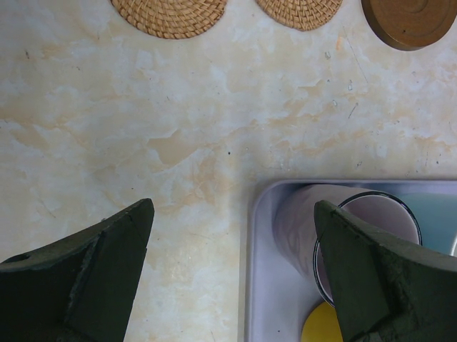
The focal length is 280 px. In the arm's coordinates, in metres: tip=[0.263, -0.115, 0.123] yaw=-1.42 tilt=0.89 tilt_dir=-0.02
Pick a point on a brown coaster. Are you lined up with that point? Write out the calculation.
Brown coaster: at (170, 19)
Going straight down, the gripper lands at: (210, 193)
Error right in the image ≈ -0.036 m
Error up in the image ≈ 0.150 m
Image right, in the arm's axes = (cos(yaw), sin(yaw)) = (cos(-1.42), sin(-1.42)) = (0.150, -0.989)
Image up, in the arm's axes = (-sin(yaw), cos(yaw)) = (0.989, 0.150)
Move = error right × image right + error up × image up = -0.036 × (0.150, -0.989) + 0.150 × (0.989, 0.150) = (0.143, 0.058) m
Goal = tip + move = (0.263, -0.115) + (0.143, 0.058) = (0.406, -0.057) m
Length of the move = √(0.143² + 0.058²) = 0.154 m
Lined up (within 0.02 m)? 0.154 ≥ 0.02, so no
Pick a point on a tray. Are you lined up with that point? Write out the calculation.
Tray: at (281, 298)
Going straight down, the gripper lands at: (210, 193)
Error right in the image ≈ 0.072 m
Error up in the image ≈ -0.107 m
Image right, in the arm's axes = (cos(yaw), sin(yaw)) = (cos(-1.42), sin(-1.42)) = (0.150, -0.989)
Image up, in the arm's axes = (-sin(yaw), cos(yaw)) = (0.989, 0.150)
Move = error right × image right + error up × image up = 0.072 × (0.150, -0.989) + (-0.107) × (0.989, 0.150) = (-0.095, -0.087) m
Goal = tip + move = (0.263, -0.115) + (-0.095, -0.087) = (0.168, -0.202) m
Length of the move = √((-0.095)² + (-0.087)²) = 0.129 m
Lined up (within 0.02 m)? 0.129 ≥ 0.02, so no
